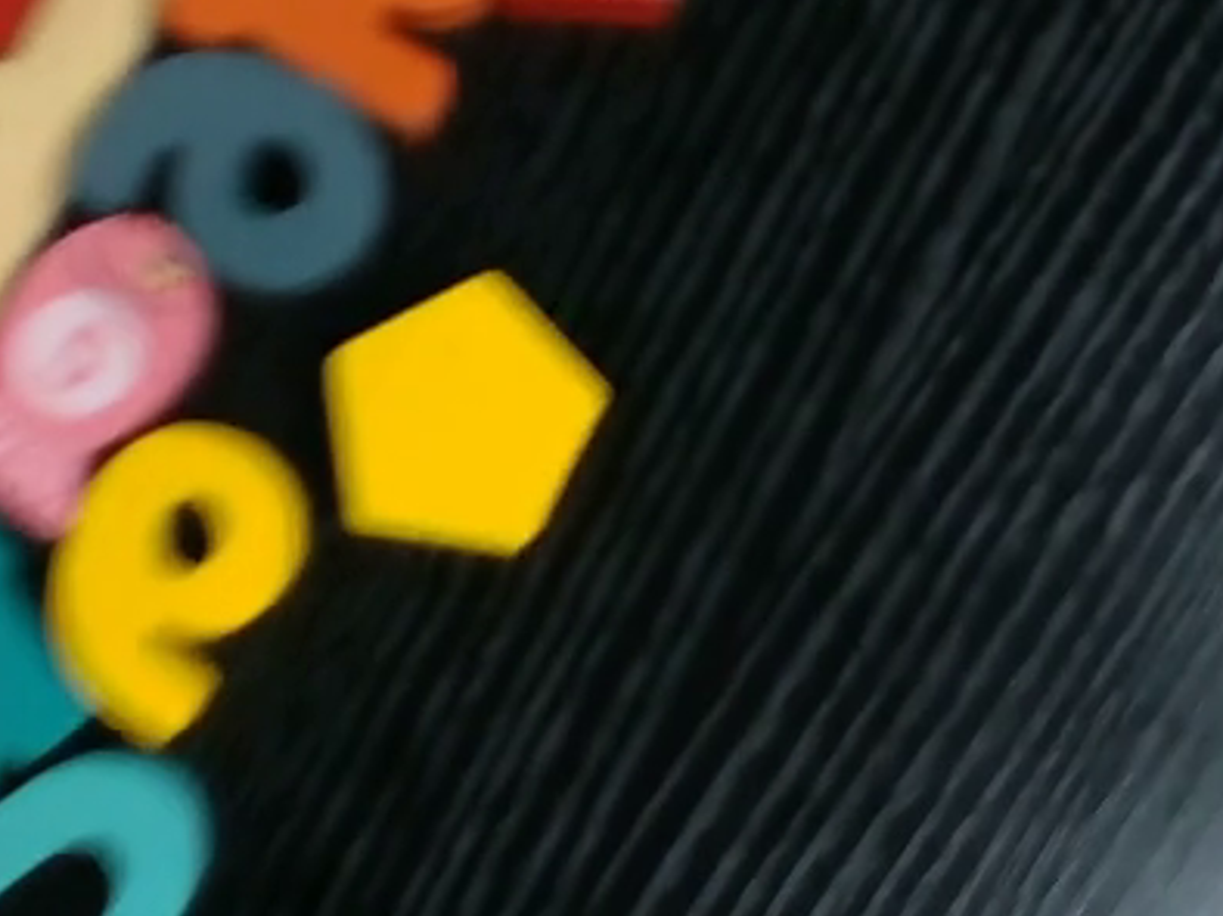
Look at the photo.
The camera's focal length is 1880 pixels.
**Question:** In the real world, how wide is the yellow digit, in meters? Roughly is fine.
**Answer:** roughly 0.03 m

**Question:** Using depth, how far is the pink fish at (69, 364) from the yellow digit at (172, 572), in meters? Roughly is fine.
**Answer:** Close to 0.03 m.

**Question:** How long is the yellow digit, as best you can tell, in meters? Roughly is fine.
**Answer:** Around 0.04 m long.

**Question:** What depth would a depth sensor at the camera report for the pink fish, in meters? Roughly is fine.
**Answer:** Roughly 0.25 m.

